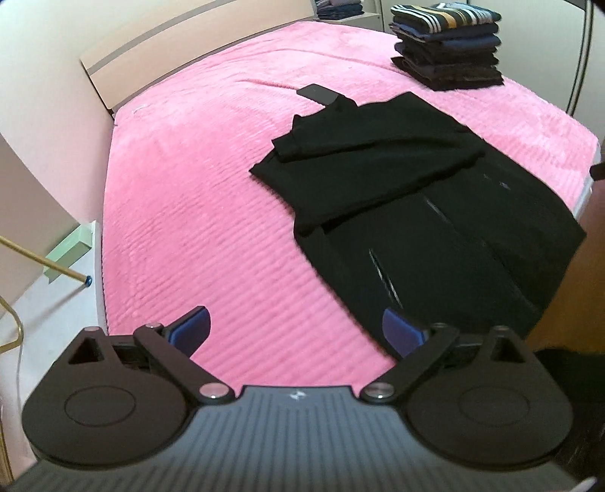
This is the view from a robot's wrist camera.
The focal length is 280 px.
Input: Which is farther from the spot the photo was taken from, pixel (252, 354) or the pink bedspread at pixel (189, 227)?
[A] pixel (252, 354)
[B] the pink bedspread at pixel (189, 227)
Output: [B]
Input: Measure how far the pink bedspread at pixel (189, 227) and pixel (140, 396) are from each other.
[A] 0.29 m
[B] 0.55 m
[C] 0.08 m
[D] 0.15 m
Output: [B]
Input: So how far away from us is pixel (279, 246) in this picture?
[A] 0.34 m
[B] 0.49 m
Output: [B]
